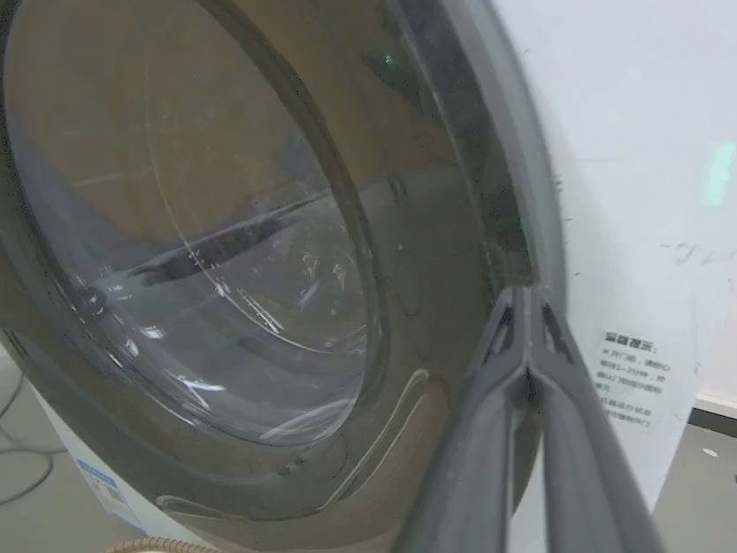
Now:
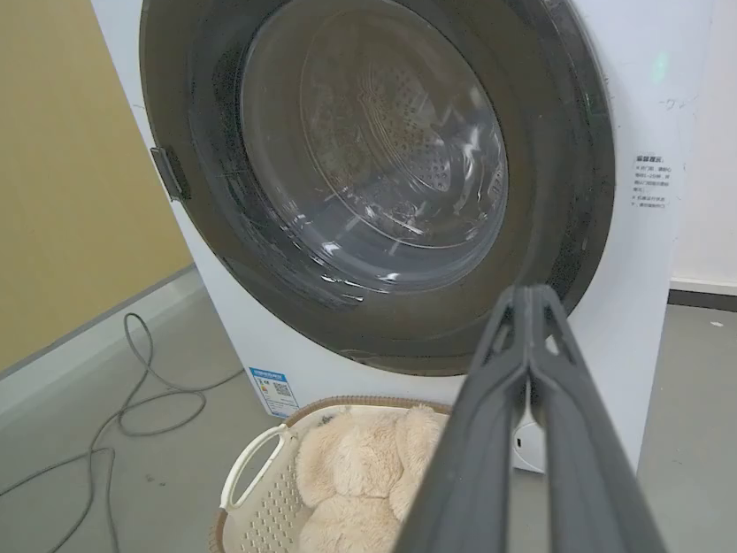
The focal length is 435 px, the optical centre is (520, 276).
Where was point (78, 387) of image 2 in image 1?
out of view
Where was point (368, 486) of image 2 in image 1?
out of view
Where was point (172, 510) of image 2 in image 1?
out of view
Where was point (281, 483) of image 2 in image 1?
out of view
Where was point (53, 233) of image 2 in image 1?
out of view
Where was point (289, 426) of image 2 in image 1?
out of view
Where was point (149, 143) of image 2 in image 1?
out of view
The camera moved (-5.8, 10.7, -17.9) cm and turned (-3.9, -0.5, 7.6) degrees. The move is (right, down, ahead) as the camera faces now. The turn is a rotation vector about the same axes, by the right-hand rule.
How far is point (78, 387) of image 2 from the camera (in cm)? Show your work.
In image 1: out of view, so can't triangulate
Depth: about 85.1 cm
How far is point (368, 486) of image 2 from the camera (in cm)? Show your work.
In image 1: out of view, so can't triangulate
Depth: about 49.9 cm
